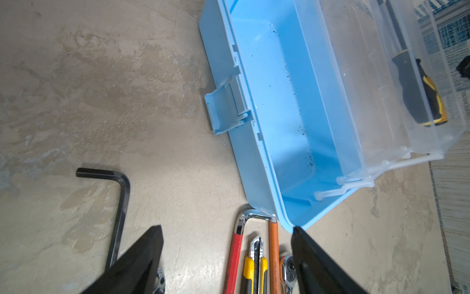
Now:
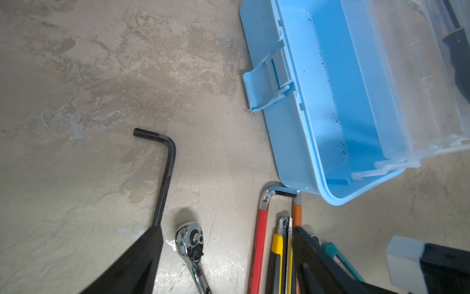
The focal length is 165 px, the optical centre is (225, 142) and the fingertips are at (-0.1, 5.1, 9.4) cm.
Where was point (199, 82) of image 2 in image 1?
[156, 107]
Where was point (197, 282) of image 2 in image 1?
out of view
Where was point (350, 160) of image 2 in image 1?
[316, 172]
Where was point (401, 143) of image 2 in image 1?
[357, 159]
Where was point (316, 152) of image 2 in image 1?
[275, 181]
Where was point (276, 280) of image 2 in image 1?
out of view
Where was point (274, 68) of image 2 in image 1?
[232, 93]
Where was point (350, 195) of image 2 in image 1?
[311, 220]
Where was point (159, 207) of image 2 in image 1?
[112, 252]
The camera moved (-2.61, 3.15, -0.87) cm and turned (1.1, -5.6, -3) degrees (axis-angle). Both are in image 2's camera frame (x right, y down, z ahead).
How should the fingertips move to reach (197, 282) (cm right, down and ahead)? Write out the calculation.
In image 1: out of view, so can't triangulate
Estimated depth ≈ 16.2 cm
Right of the camera ≈ -2.8 cm
Down from the camera ≈ 13.0 cm
Offset = (right, down, depth) - fingertips = (-2.8, 13.0, 16.2) - (-0.1, 5.1, 9.4) = (-2.7, 7.9, 6.8) cm
Between the fingers? no
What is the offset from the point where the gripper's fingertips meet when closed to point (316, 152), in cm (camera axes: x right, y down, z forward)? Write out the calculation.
In image 1: (275, 181)
Lens distortion: small
Corrected for the turn = (275, 181) rotated by (-1.1, 5.6, 3) degrees = (291, 189)
Disparity in y = 189 - 152 = 37 px
Pixels from centre = 189 - 142 = 47 px
Depth = (focal length · move down - pixels from centre · move ahead) / disparity = (165 · 3.15 - 47 · (-0.87)) / 37 = (519.75 - (-40.89)) / 37 = 560.64 / 37 = 15.2 cm
Right of the camera = (x - centre x) · depth / focal length = (316 - 225) · 15.2 / 165 = 8.4 cm
Down from the camera = (y - centre y) · depth / focal length = (152 - 142) · 15.2 / 165 = 0.9 cm
Offset = (right, down, depth) - fingertips = (8.4, 0.9, 15.2) - (-0.1, 5.1, 9.4) = (8.5, -4.2, 5.8) cm
Between the fingers? no
